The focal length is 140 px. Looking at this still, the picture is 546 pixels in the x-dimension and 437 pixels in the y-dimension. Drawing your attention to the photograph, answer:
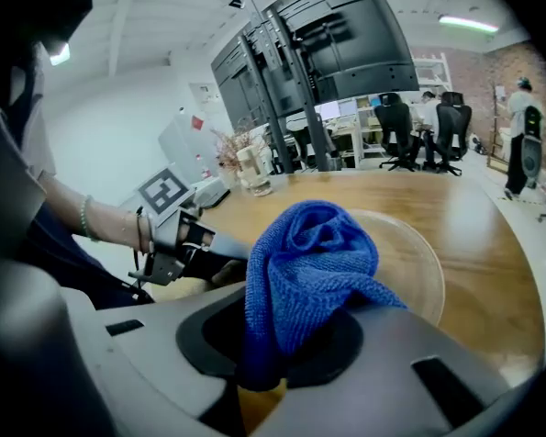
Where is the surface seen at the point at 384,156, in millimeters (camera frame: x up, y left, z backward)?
(1177, -2142, -2071)

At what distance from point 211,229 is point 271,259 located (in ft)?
0.397

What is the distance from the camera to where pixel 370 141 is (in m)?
2.440

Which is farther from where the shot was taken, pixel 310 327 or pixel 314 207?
pixel 314 207

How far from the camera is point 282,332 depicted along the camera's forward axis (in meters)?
0.070

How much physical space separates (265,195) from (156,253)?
36.0 centimetres

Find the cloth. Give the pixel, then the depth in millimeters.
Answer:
[306,266], 84 millimeters

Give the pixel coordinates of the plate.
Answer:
(418, 258)

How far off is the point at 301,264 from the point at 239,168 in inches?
19.55

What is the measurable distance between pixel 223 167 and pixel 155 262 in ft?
1.842

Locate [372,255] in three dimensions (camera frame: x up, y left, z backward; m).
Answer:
(-0.026, -0.069, -0.083)

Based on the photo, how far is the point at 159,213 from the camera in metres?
0.136

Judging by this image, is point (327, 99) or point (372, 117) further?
point (372, 117)

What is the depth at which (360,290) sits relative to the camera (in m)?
0.065

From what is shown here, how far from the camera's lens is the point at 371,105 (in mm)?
1787

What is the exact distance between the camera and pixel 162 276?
0.477 feet

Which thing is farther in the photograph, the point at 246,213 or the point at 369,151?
the point at 369,151

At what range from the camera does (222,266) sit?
8.44 inches

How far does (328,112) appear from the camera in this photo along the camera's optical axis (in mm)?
2006
